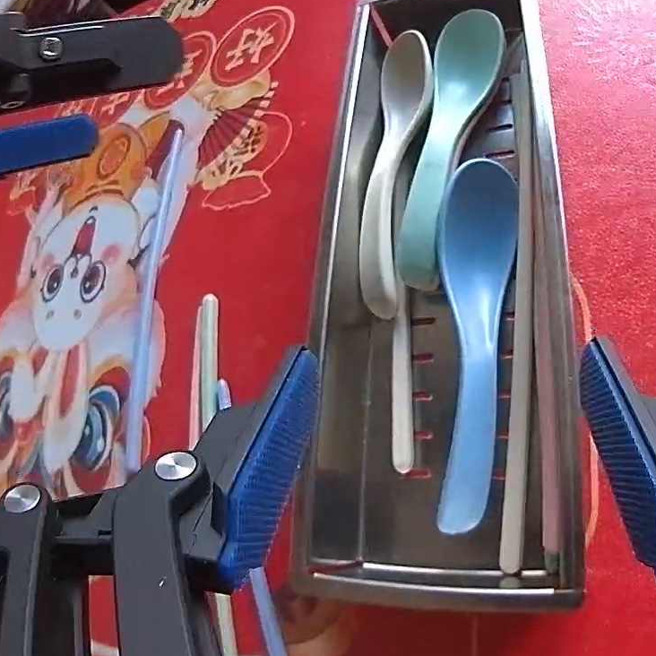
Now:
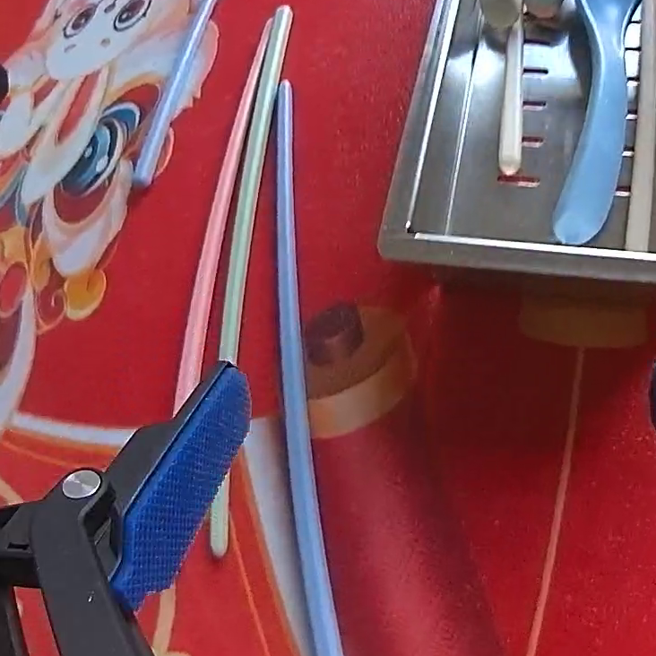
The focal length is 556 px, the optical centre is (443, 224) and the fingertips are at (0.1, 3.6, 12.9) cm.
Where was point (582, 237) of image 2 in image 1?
[463, 533]
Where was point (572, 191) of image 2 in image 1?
[449, 491]
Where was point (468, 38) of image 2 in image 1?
[360, 322]
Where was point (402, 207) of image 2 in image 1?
[302, 544]
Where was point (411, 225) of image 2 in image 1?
[312, 561]
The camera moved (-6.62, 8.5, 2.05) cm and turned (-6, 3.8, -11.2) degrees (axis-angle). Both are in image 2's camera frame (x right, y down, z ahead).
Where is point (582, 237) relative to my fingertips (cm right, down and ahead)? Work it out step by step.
In image 1: (463, 533)
Lens distortion: too large to triangulate
Depth by eye ≈ 16.7 cm
Right of the camera = (x - centre x) * depth / focal length = (582 - 443) * 16.7 / 556 = 4.2 cm
Down from the camera = (y - centre y) * depth / focal length = (237 - 224) * 16.7 / 556 = 0.4 cm
From the fingertips = (right, down, depth) - fingertips = (4.2, 0.4, 16.7) - (0.1, 3.6, 12.9) = (4.1, -3.2, 3.8) cm
Is that point where the fingertips would close? no
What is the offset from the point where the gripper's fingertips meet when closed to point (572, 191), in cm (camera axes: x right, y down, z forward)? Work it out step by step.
In image 1: (449, 491)
Lens distortion: too large to triangulate
Depth by eye ≈ 16.5 cm
Right of the camera = (x - centre x) * depth / focal length = (572 - 443) * 16.5 / 556 = 3.8 cm
Down from the camera = (y - centre y) * depth / focal length = (191 - 224) * 16.5 / 556 = -1.0 cm
From the fingertips = (right, down, depth) - fingertips = (3.8, -1.0, 16.5) - (0.1, 3.6, 12.9) = (3.7, -4.6, 3.6) cm
Is that point where the fingertips would close? no
